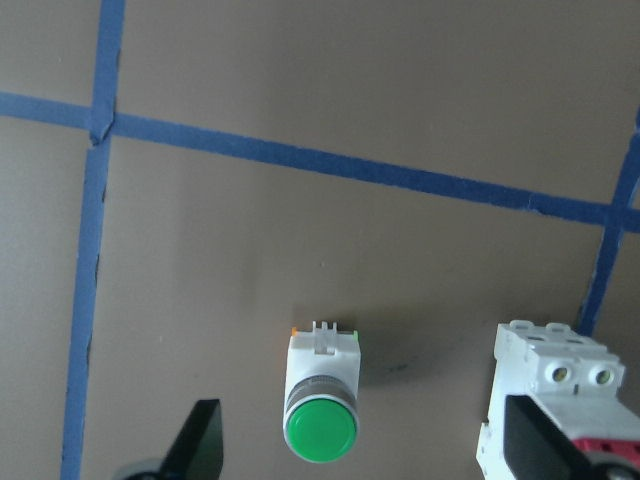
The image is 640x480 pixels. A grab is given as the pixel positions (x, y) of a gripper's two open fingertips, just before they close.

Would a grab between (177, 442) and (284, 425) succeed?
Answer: No

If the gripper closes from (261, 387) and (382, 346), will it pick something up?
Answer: Yes

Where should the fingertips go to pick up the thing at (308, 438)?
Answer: [[259, 384], [385, 381]]

